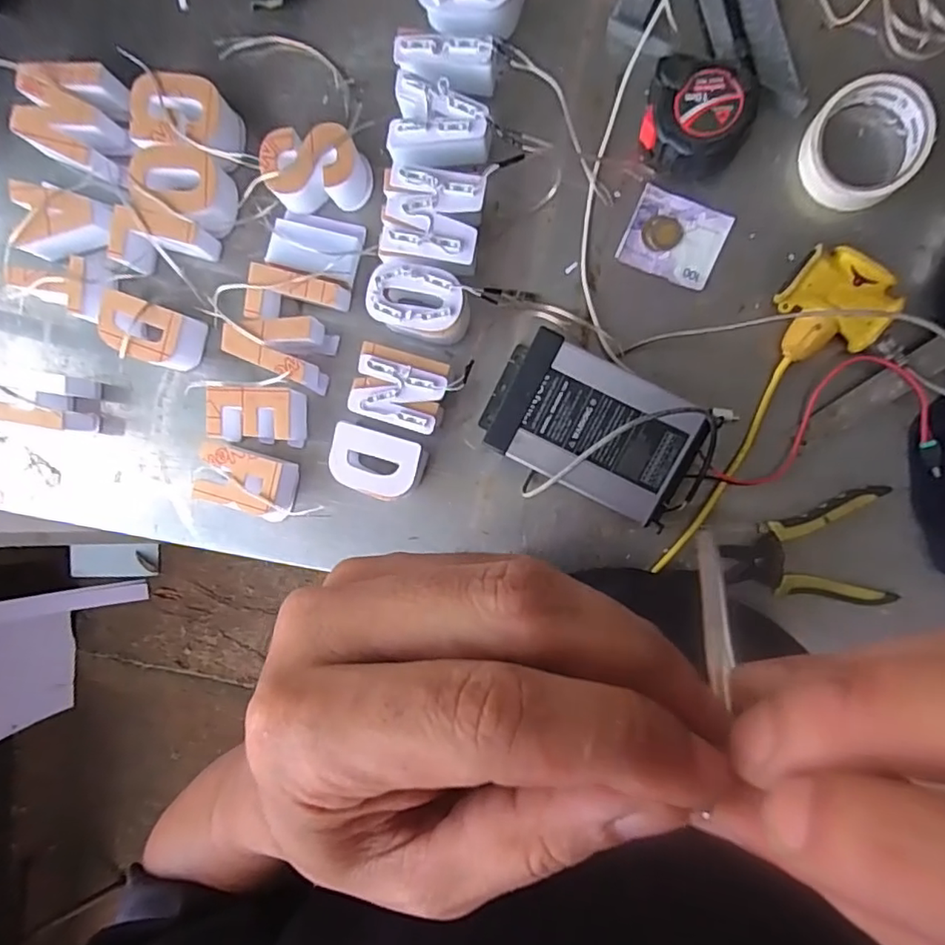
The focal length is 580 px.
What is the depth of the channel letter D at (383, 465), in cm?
55.9
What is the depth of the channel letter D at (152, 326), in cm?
57.2
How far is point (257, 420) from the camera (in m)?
0.538
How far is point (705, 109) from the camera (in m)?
0.465
